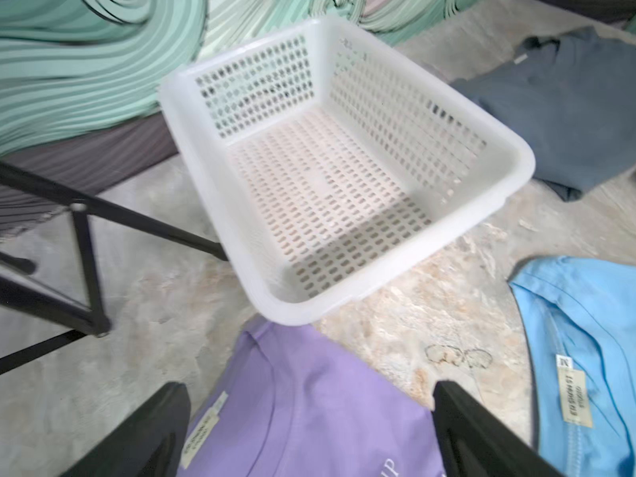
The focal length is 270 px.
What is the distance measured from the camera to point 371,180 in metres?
0.365

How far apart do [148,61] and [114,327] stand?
12.83 inches

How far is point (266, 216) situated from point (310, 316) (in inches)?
7.61

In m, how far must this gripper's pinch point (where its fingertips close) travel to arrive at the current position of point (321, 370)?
0.157

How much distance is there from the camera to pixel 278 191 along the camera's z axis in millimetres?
367

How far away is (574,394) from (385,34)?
58.3cm

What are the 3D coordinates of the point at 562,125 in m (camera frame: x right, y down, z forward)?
(0.326, -0.141, 0.366)

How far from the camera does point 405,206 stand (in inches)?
13.28

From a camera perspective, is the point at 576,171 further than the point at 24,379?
Yes

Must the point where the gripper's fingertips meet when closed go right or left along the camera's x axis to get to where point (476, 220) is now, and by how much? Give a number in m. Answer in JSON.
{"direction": "right", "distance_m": 0.118}

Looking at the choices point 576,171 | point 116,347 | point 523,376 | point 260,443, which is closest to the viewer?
point 260,443

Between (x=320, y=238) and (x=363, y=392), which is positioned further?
(x=320, y=238)

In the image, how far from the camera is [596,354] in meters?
0.248

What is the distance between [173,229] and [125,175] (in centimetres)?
25.9

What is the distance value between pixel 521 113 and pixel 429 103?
181mm

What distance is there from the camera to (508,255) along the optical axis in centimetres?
30.2

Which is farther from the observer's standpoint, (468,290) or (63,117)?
(63,117)

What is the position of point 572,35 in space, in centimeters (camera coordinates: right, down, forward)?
(38.6, -28.9, 41.8)

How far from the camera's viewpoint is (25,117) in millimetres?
324

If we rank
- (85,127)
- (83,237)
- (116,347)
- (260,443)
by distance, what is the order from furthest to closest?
(85,127), (116,347), (260,443), (83,237)

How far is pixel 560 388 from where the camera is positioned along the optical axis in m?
0.237

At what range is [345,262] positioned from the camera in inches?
12.12

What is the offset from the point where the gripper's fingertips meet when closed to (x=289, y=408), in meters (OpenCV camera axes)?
(-0.022, 0.085, 0.132)

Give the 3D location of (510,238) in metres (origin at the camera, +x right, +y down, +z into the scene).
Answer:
(0.220, 0.000, 0.312)

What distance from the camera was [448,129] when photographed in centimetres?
26.9

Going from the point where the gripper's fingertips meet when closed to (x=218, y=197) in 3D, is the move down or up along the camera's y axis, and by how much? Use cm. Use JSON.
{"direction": "up", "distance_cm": 8.3}

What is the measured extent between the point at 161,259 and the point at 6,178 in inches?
7.21
